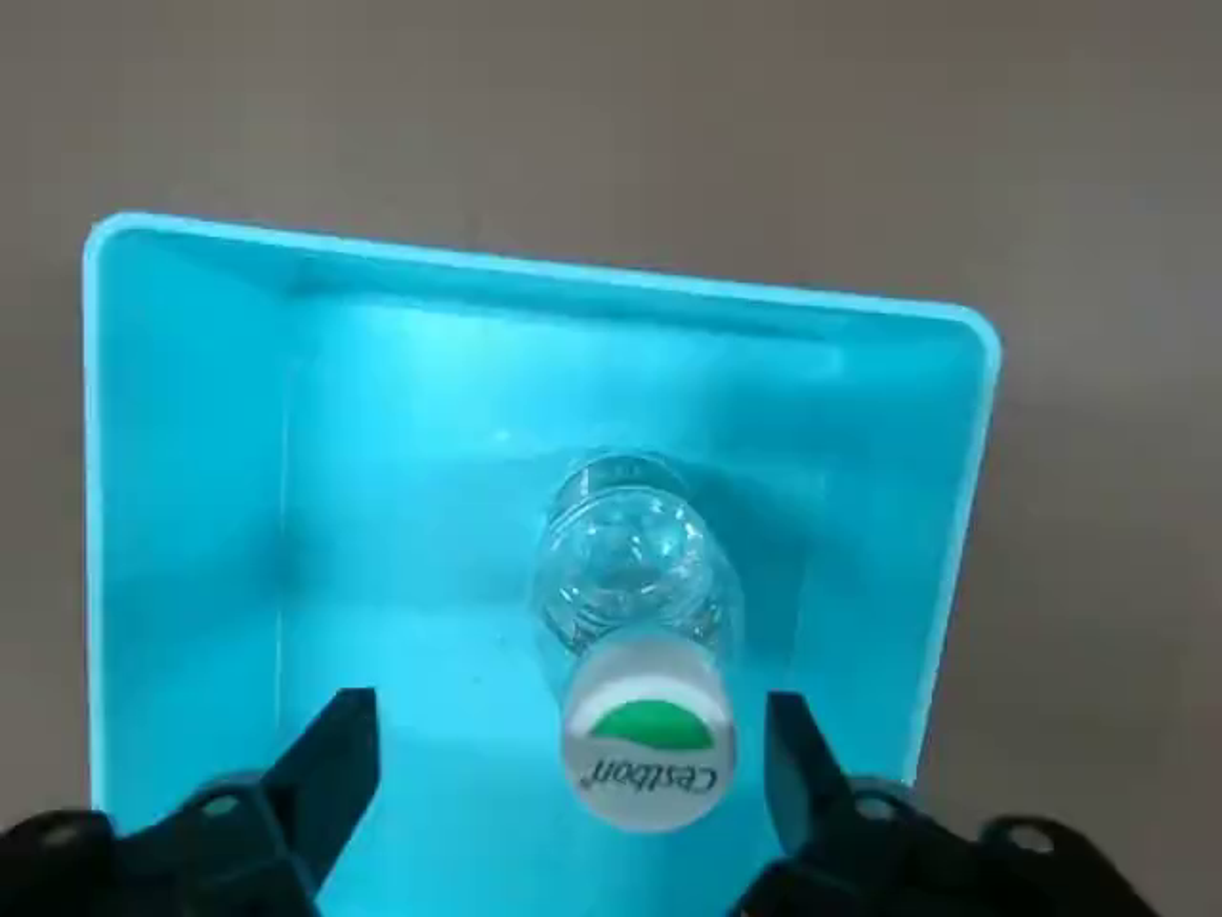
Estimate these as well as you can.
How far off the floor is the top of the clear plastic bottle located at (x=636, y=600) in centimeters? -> 18.1 centimeters.
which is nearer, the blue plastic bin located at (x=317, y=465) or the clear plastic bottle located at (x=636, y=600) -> The clear plastic bottle.
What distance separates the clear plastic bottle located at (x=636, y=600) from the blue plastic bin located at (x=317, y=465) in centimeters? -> 18.0 centimeters.
